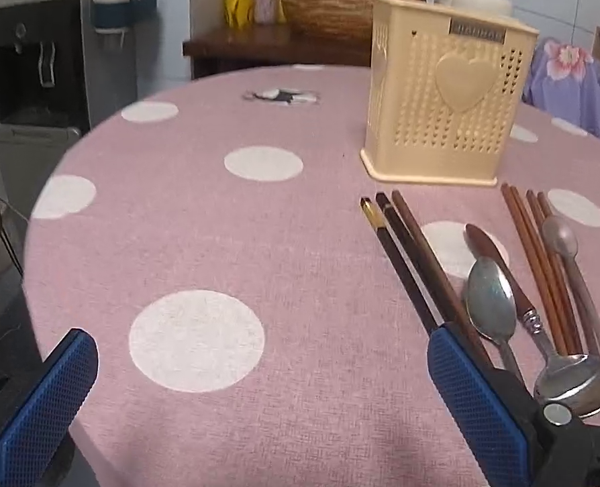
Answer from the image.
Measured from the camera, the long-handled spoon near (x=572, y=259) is twenty-six centimetres away.
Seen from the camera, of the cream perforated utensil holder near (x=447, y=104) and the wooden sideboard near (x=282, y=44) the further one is the wooden sideboard.
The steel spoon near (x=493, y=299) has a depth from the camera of twenty-two centimetres.
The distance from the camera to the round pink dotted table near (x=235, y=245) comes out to twenty-seven centimetres.
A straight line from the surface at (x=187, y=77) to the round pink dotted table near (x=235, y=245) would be eighty-eight centimetres long.
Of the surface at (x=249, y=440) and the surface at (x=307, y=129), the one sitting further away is the surface at (x=307, y=129).
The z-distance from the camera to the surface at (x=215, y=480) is fourteen centimetres.
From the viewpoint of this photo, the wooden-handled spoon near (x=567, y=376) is eighteen centimetres away.
